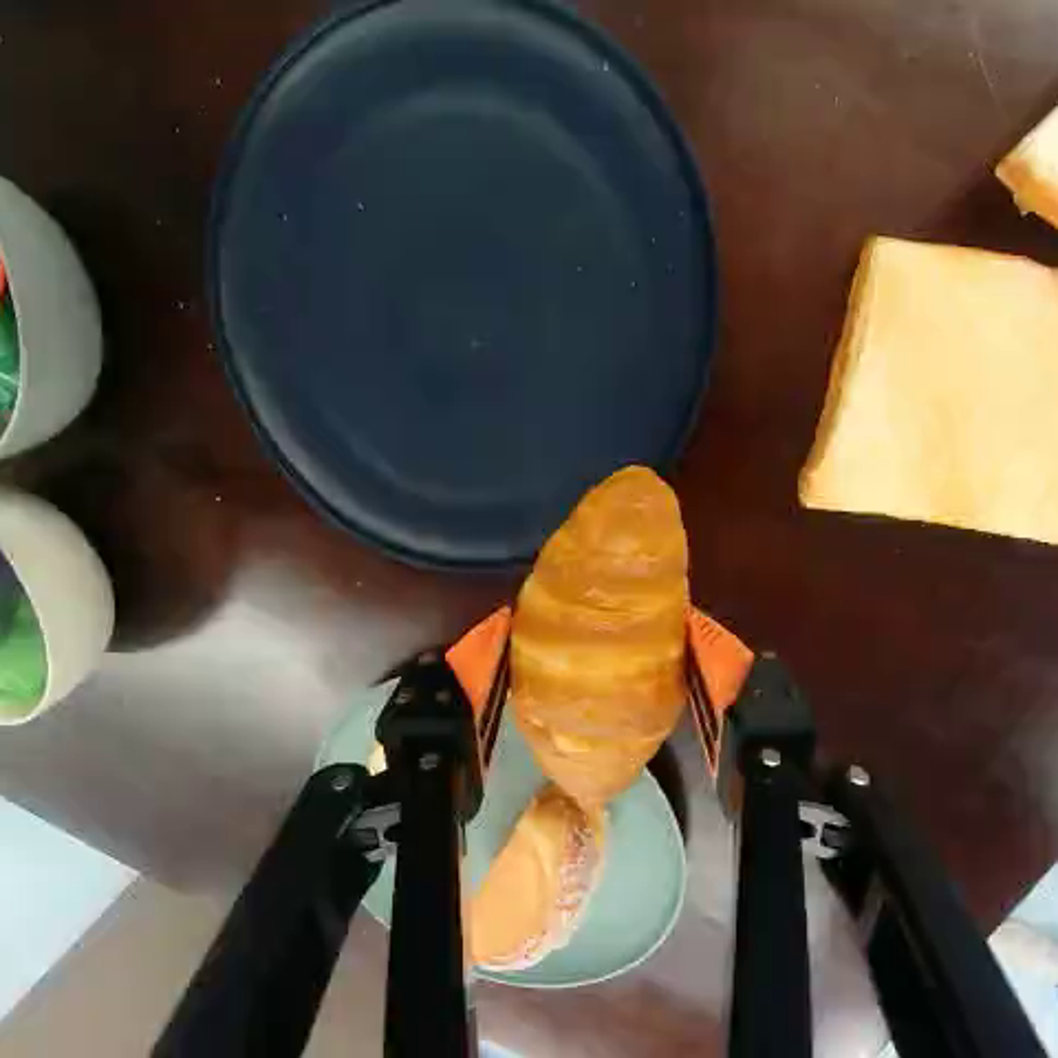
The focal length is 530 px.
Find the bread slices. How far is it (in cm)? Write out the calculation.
Location: (973, 384)
Opposite edges: (951, 525), (1001, 254)
Size in the image = sqrt((1001 - 951)^2 + (525 - 254)^2) = 276 px
Actual size ≈ 10.8 cm
Distance = focal length * actual size / size in the image = 530 * 10.8 / 276 = 20.7 cm
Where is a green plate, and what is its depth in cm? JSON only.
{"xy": [644, 884], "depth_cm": 34.0}
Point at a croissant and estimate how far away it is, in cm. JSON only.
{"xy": [605, 596], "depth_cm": 16.3}
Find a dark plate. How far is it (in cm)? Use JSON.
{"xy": [463, 276], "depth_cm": 25.4}
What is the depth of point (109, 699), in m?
0.395
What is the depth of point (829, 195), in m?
0.219
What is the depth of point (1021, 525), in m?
0.225
